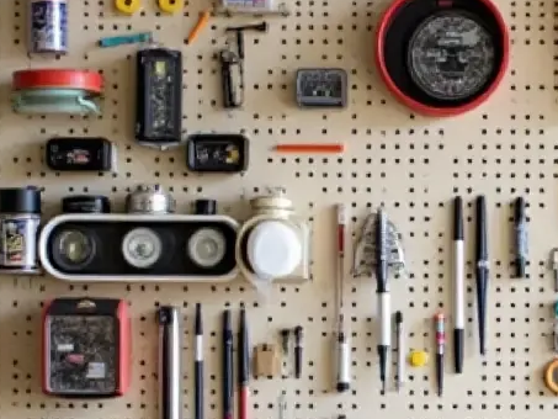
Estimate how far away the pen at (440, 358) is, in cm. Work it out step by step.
Edges: (439, 311), (440, 395)
Actual size across the view ≈ 12.3 cm
Size in the image = √((440 - 439)² + (395 - 311)²) = 84 px
Focal length ≈ 1740 px
Depth = focal length × actual size / size in the image = 1740 × 12.3 / 84 = 254.8 cm
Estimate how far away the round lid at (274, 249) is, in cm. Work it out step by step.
Edges: (274, 218), (274, 280)
Actual size across the view ≈ 8.7 cm
Size in the image = 280 - 218 = 62 px
Depth = focal length × actual size / size in the image = 1740 × 8.7 / 62 = 244.2 cm
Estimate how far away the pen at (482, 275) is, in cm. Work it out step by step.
Edges: (482, 195), (481, 357)
Actual size across the view ≈ 23.4 cm
Size in the image = √((482 - 481)² + (357 - 195)²) = 162 px
Depth = focal length × actual size / size in the image = 1740 × 23.4 / 162 = 251.3 cm
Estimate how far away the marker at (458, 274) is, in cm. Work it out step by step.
Edges: (458, 196), (457, 374)
Actual size across the view ≈ 25.8 cm
Size in the image = √((458 - 457)² + (374 - 196)²) = 178 px
Depth = focal length × actual size / size in the image = 1740 × 25.8 / 178 = 252.2 cm
